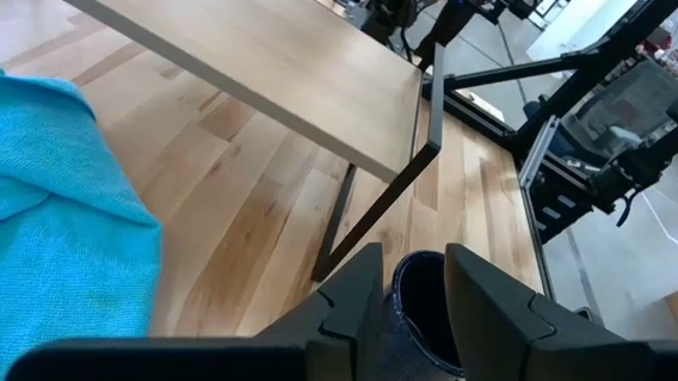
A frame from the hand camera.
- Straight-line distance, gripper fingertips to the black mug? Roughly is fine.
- 185 mm
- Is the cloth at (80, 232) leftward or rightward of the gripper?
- Left
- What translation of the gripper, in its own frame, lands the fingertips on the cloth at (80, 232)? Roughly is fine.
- 222 mm left, 59 mm down and 144 mm forward
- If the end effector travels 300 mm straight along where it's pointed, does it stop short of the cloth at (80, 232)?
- No
